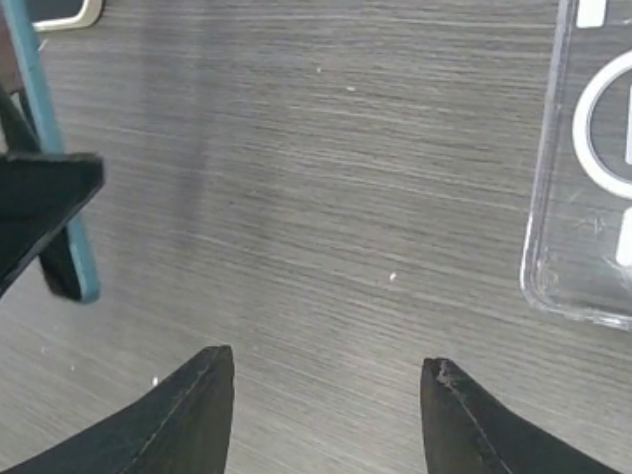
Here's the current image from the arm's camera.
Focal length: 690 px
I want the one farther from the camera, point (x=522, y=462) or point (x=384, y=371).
point (x=384, y=371)

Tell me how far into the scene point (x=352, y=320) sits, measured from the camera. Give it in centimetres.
32.5 cm

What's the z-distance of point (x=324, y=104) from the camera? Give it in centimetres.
33.7 cm

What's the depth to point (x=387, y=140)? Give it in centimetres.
31.6 cm

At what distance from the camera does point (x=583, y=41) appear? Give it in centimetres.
26.6 cm

